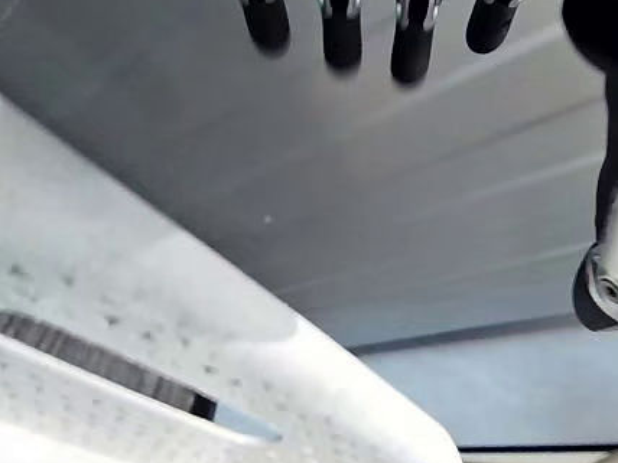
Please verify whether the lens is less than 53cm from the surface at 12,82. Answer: Yes
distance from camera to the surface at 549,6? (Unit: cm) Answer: 18.5cm
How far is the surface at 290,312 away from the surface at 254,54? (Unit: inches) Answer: 6.2in
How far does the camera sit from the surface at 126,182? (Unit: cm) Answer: 31.1cm
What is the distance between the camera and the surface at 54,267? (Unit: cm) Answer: 9.1cm
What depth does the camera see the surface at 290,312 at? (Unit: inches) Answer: 4.5in
